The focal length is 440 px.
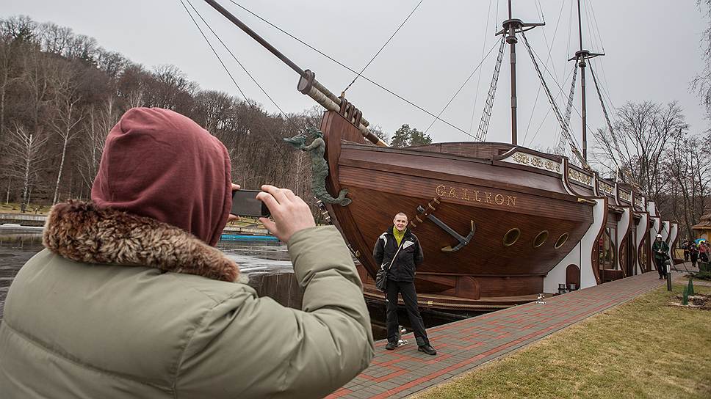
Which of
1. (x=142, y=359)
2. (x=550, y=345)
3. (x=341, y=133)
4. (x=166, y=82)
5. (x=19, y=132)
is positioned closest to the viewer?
(x=142, y=359)

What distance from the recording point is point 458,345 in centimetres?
506

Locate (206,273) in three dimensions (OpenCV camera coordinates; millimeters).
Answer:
(-295, 147, 869)

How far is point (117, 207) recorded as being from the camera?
0.91 meters

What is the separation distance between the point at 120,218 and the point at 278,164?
4931 centimetres

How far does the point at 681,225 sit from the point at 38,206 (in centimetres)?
6099

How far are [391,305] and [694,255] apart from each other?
24.5 metres

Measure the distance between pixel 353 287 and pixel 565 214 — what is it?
31.5 ft

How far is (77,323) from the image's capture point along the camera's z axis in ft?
2.66

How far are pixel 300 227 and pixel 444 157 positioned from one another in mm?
7359

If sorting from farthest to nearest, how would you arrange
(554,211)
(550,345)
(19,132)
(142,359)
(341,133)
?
(19,132) → (554,211) → (341,133) → (550,345) → (142,359)

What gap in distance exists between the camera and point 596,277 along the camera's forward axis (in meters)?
10.8

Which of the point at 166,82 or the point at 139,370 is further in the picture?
the point at 166,82

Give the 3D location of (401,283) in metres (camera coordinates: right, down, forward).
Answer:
(0.53, 0.98, 5.12)

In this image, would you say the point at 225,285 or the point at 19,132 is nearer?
the point at 225,285

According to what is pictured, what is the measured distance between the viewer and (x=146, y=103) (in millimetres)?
41562

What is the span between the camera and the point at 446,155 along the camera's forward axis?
8180 millimetres

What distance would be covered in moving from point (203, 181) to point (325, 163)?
6.49m

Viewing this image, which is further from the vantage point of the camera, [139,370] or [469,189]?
[469,189]

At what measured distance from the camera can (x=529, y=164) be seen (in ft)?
30.5

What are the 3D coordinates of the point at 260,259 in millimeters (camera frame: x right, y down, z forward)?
(-3752, 2361, 17359)

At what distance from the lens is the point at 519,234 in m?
8.75

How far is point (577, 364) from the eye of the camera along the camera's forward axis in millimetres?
4391
